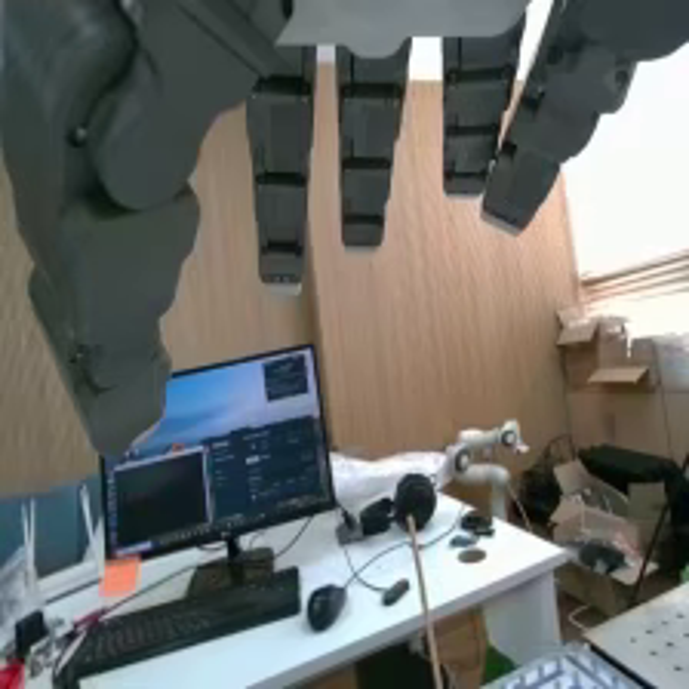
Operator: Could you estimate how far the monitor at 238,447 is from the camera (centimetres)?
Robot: approx. 105.0 cm
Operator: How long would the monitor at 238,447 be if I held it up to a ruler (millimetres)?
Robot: approx. 534 mm
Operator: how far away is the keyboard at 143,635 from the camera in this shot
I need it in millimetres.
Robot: approx. 819 mm
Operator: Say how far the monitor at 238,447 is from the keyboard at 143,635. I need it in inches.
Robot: approx. 13.9 in
